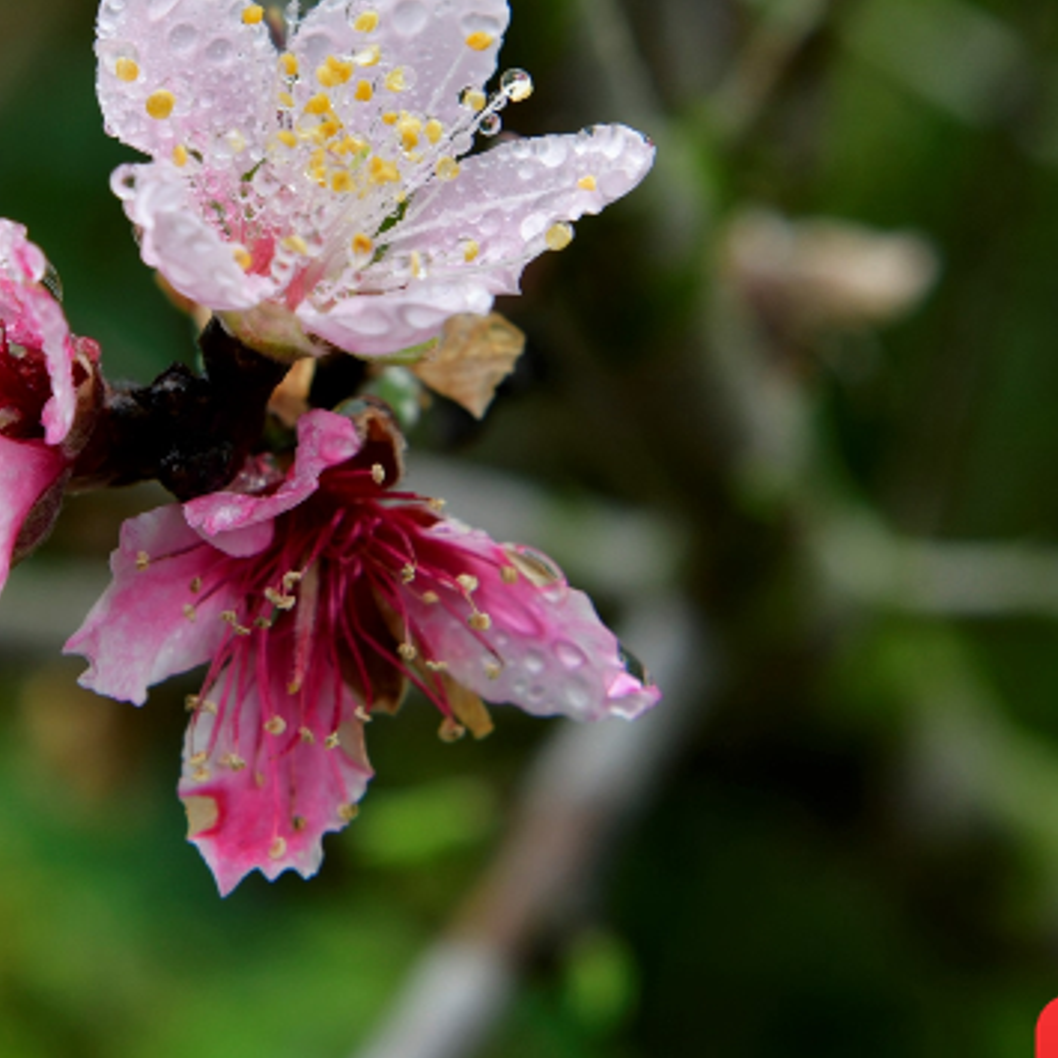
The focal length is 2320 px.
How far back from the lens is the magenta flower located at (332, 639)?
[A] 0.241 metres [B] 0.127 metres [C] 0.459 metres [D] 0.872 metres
[B]

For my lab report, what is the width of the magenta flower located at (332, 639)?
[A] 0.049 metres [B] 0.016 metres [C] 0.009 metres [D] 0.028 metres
[D]

